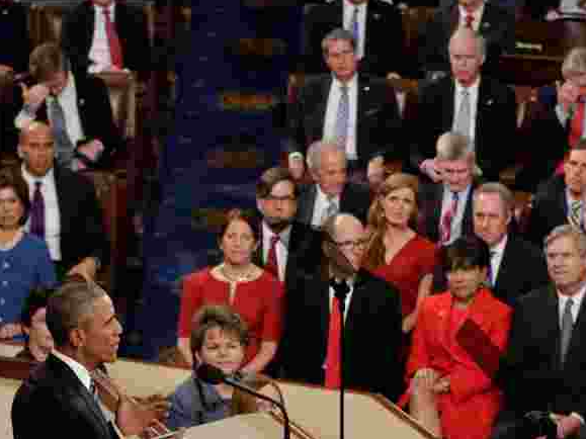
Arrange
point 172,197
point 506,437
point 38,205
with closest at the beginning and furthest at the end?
point 506,437 → point 38,205 → point 172,197

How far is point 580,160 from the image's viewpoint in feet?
39.6

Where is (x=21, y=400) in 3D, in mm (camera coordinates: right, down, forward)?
(-494, 329, 6798)

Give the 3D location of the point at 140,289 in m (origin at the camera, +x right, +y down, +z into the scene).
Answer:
(-0.55, 0.26, 13.55)

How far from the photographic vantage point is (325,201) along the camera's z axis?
40.9ft

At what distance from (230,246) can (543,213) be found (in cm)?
140

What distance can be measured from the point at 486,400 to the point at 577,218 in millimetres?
1515

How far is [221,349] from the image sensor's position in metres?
8.75

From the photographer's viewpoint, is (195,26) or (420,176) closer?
(420,176)

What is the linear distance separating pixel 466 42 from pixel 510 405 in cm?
287

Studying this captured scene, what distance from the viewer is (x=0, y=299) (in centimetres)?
1189

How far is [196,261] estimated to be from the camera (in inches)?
551

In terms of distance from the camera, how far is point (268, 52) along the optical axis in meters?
16.5

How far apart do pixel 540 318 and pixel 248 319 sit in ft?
3.54

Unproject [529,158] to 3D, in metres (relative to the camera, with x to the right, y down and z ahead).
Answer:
(0.85, -0.22, 13.37)

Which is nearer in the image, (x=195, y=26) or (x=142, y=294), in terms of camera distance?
(x=142, y=294)

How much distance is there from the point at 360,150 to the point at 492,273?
2.15m

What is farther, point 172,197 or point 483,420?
point 172,197

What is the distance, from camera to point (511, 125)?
13.5m

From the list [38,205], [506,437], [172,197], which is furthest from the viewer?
[172,197]

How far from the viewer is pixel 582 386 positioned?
34.9 ft

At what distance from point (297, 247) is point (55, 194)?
3.33 feet

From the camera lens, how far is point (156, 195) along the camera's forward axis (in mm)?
14774
